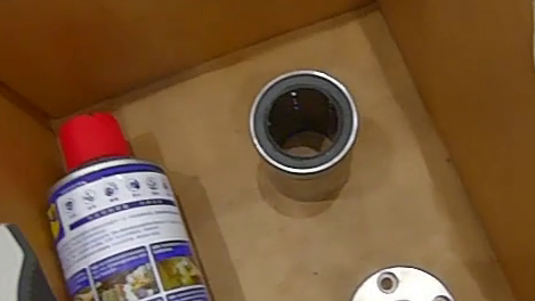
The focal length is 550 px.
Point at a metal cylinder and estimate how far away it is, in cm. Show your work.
Pixel: (302, 115)
Edges: (262, 156), (356, 112)
Size in pixels = √((356 - 262)² + (156 - 112)²) = 104 px
Actual size ≈ 5.0 cm
Depth = focal length · actual size / size in pixels = 550 · 5.0 / 104 = 26.4 cm
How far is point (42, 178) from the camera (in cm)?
29.4
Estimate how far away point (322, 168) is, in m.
0.258
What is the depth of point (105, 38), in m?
0.290
